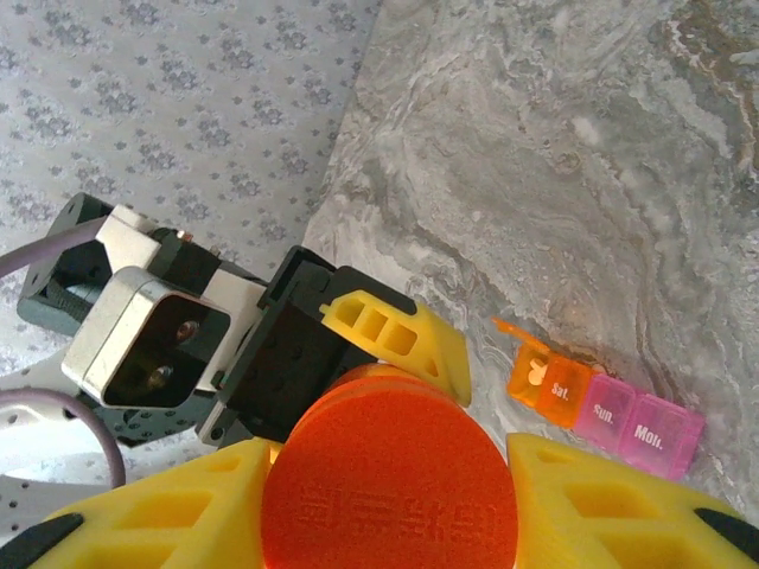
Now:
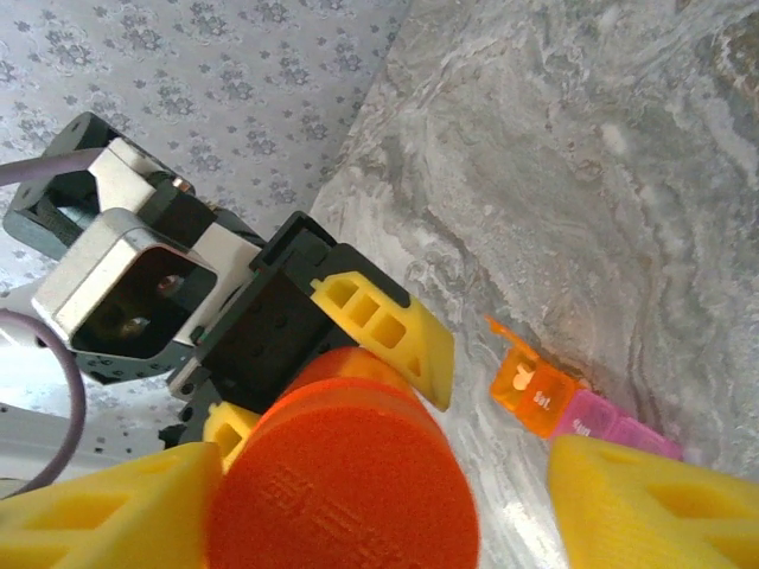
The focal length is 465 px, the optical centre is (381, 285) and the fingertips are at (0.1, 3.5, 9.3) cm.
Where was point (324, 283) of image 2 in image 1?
[332, 307]
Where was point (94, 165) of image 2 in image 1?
[100, 233]
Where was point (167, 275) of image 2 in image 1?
[184, 322]
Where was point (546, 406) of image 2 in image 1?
[564, 396]
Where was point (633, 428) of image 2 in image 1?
[655, 404]
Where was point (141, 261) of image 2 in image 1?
[158, 311]
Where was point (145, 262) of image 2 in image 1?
[162, 312]
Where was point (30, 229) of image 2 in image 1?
[43, 312]
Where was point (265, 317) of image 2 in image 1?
[280, 350]
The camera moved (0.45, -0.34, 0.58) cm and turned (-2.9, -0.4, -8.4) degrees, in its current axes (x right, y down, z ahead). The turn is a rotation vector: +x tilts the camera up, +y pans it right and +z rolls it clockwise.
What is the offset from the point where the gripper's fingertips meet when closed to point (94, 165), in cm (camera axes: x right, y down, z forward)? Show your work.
Same point in image 1: (100, 233)
Lens distortion: too large to triangulate
Depth by eye ≈ 16.0 cm
Right of the camera = (x - centre x) × depth / focal length = (94 - 381) × 16.0 / 465 = -9.9 cm
Down from the camera = (y - centre y) × depth / focal length = (165 - 285) × 16.0 / 465 = -4.1 cm
From the fingertips = (right, down, depth) - fingertips = (-9.9, -4.1, 16.0) - (0.1, 3.5, 9.3) = (-10.0, -7.6, 6.7) cm
If I closed now, would that point be between the fingertips? no
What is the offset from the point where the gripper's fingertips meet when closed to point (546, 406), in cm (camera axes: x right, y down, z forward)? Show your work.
Same point in image 1: (564, 396)
Lens distortion: small
Without the rotation = (564, 396) rotated by (2.9, 0.4, 8.4) degrees = (549, 397)
Parallax in y = 397 - 406 = -9 px, too small to triangulate
Depth by eye ≈ 28.1 cm
Right of the camera = (x - centre x) × depth / focal length = (546 - 381) × 28.1 / 465 = 10.0 cm
Down from the camera = (y - centre y) × depth / focal length = (406 - 285) × 28.1 / 465 = 7.3 cm
From the fingertips = (right, down, depth) - fingertips = (10.0, 7.3, 28.1) - (0.1, 3.5, 9.3) = (9.9, 3.8, 18.8) cm
If I closed now, would that point be between the fingertips? no
